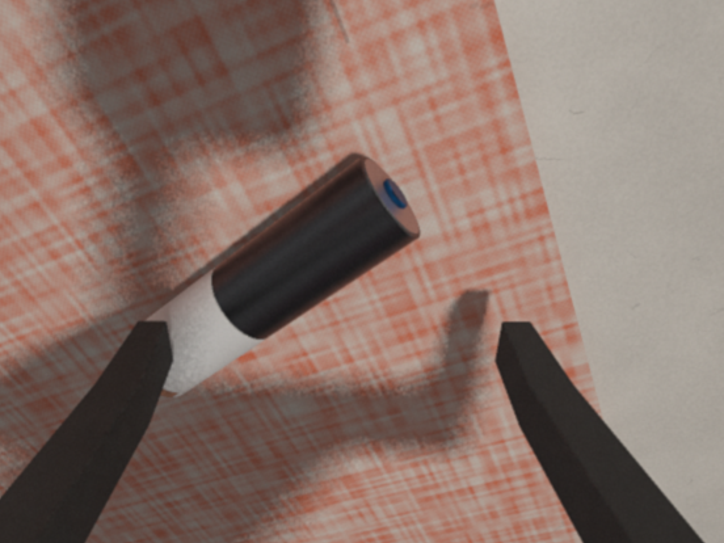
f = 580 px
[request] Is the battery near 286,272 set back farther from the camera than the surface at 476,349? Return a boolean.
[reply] False
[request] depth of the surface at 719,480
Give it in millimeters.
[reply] Maybe 170 mm.
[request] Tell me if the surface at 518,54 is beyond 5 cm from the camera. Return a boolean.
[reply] True
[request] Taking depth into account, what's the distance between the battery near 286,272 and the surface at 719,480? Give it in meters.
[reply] Roughly 0.143 m in a straight line.
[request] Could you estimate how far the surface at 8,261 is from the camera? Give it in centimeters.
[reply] Looks like 12.5 cm.
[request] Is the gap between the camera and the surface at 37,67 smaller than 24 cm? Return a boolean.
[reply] True
